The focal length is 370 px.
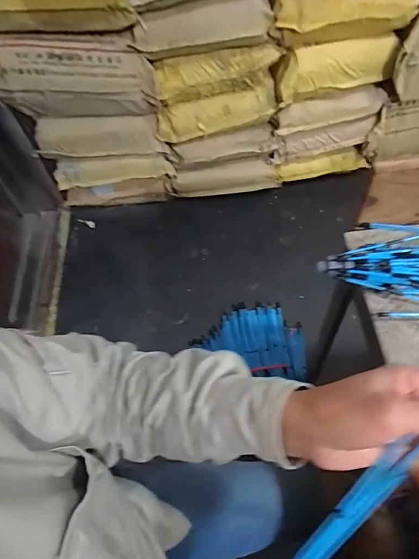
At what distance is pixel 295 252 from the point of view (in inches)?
51.63

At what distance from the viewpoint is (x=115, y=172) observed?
4.704ft

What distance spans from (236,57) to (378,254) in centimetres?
104.4

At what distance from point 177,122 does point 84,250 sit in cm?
57.2

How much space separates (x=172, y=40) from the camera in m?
1.22

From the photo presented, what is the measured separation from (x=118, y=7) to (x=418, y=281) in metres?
1.09

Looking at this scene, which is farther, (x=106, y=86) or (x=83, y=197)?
(x=83, y=197)

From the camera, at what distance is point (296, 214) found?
4.865 feet

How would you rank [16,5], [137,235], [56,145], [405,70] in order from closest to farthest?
[16,5] < [405,70] < [56,145] < [137,235]

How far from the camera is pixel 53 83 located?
1208 millimetres

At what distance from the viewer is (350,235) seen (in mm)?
458

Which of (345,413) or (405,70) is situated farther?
(405,70)

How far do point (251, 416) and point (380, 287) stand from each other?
0.23 m

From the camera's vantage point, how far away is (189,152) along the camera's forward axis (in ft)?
4.63

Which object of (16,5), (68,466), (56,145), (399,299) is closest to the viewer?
(68,466)

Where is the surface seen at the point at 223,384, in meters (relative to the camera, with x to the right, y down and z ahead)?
(0.012, 0.085, 0.293)

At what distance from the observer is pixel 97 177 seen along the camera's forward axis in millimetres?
1447

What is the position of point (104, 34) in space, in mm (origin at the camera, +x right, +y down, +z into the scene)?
(-278, -661, 1135)

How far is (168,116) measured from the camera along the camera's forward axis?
1.33 m

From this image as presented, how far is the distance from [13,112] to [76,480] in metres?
1.26

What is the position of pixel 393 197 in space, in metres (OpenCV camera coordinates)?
(0.214, -0.093, 0.423)

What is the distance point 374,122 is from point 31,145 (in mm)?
1186

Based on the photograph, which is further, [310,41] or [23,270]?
[23,270]
